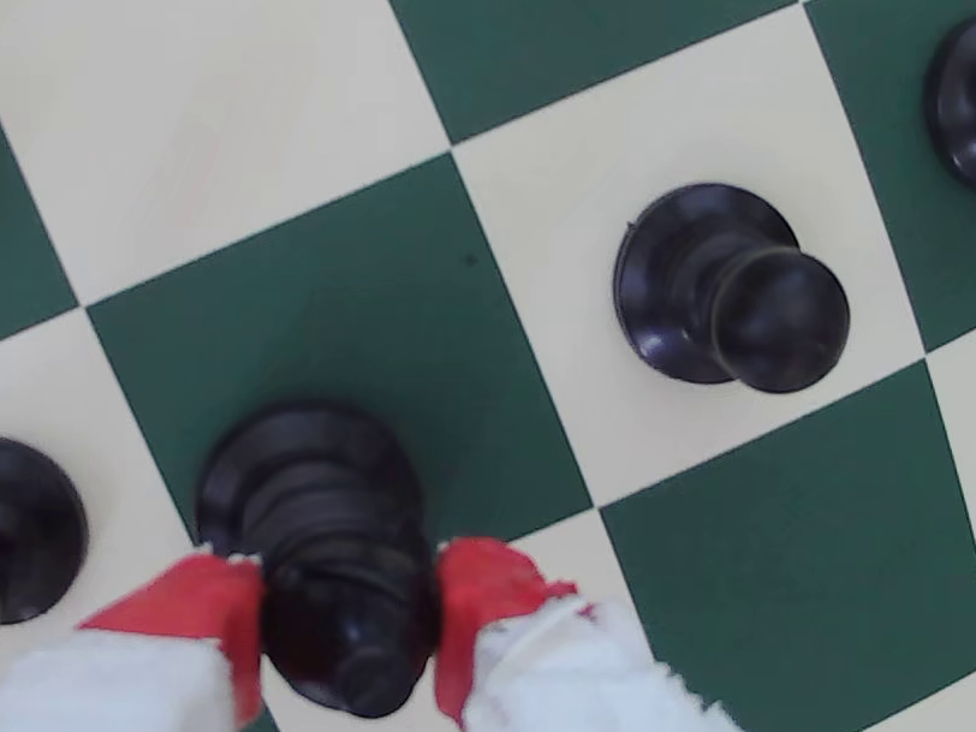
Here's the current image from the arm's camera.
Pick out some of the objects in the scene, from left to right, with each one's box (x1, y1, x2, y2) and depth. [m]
- black chess pawn: [195, 403, 440, 719]; 0.119 m
- black chess pawn: [613, 184, 850, 393]; 0.126 m

